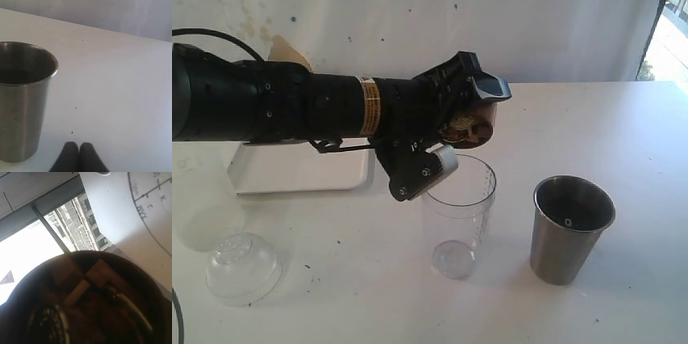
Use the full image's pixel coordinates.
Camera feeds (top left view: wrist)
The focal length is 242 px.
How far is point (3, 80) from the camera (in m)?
0.28
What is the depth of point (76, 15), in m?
0.72
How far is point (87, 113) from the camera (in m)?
0.39
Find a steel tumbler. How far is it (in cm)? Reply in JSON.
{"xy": [13, 98], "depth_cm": 22.2}
